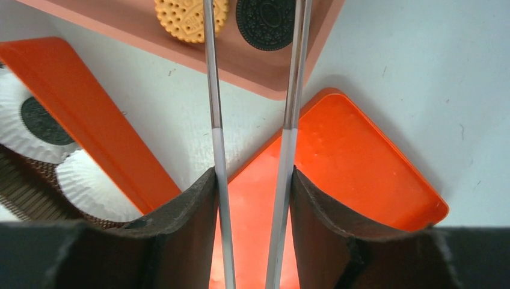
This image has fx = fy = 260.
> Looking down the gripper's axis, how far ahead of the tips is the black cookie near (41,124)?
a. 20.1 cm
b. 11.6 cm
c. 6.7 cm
c
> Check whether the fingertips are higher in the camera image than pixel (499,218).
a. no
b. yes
b
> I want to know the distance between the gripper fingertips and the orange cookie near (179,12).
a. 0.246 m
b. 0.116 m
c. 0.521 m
b
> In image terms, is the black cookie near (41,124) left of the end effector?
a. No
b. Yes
b
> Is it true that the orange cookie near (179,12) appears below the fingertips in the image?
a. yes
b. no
b
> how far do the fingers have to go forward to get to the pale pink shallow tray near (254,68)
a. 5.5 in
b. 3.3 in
b
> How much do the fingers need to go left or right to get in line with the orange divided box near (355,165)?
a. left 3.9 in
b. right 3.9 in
b
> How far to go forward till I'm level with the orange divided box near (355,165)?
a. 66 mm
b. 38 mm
a
